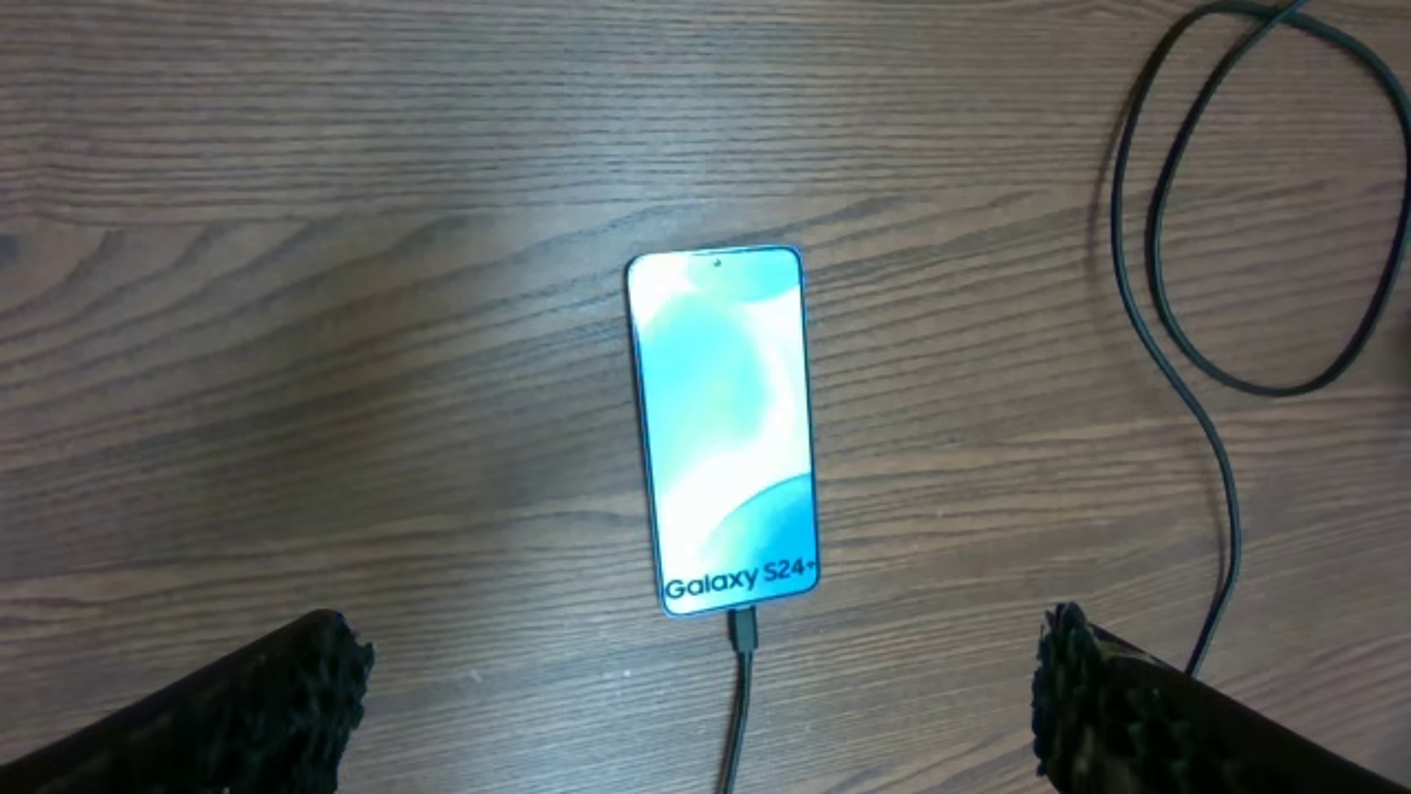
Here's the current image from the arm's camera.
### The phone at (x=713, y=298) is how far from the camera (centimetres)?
30.0

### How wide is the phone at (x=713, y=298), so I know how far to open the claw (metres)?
0.073

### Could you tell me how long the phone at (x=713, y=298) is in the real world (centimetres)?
15.6

